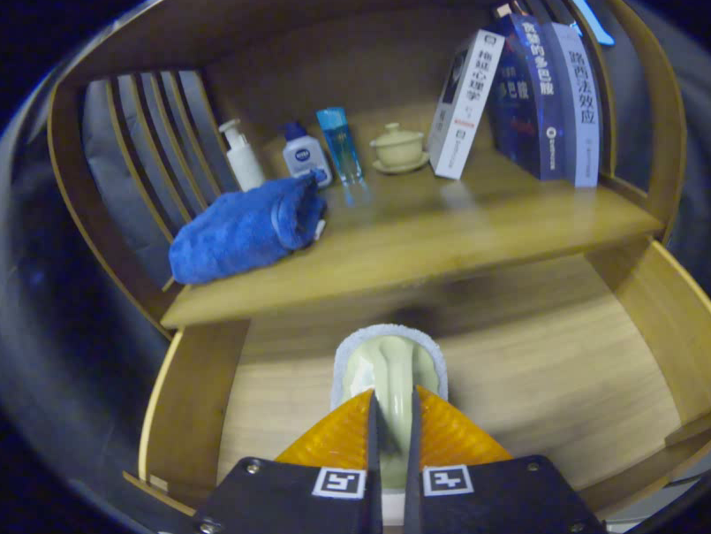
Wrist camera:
Prompt: what depth is the open drawer located at column 531, row 369 at
No need to be exact.
Response: 22 centimeters.

Prompt: depth from camera for the point at column 541, row 364
No need to be exact.
Response: 22 centimeters.

Prompt: Report the depth value at the point at column 497, row 228. No need to be exact.
Response: 23 centimeters.

Prompt: depth of the point at column 204, row 286
No need to be exact.
Response: 29 centimeters.

